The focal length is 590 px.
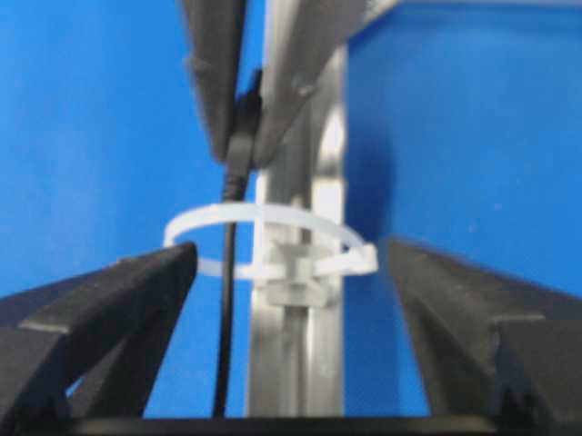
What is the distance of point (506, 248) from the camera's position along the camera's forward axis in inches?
8.83

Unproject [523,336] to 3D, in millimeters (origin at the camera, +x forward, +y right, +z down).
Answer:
(86, 35, 16)

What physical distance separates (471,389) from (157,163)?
0.529 ft

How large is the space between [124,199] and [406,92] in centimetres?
12.6

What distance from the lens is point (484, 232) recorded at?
22.7cm

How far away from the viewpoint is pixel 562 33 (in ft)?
0.869

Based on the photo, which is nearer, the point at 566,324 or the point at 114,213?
the point at 566,324

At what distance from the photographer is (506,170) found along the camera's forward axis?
23.8cm

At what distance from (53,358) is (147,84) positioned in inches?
7.39

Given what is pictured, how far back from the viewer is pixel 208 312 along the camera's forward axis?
8.44 inches

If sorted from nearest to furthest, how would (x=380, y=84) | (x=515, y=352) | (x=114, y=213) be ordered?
(x=515, y=352), (x=114, y=213), (x=380, y=84)

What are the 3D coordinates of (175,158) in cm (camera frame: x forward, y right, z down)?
(24.0, -4.5, -2.8)

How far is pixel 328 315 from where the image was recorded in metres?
0.186

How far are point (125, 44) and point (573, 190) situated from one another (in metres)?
0.199

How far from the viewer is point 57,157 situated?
0.240 metres

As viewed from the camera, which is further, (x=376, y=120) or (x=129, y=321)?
(x=376, y=120)

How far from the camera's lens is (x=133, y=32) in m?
0.266

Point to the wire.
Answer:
(225, 310)
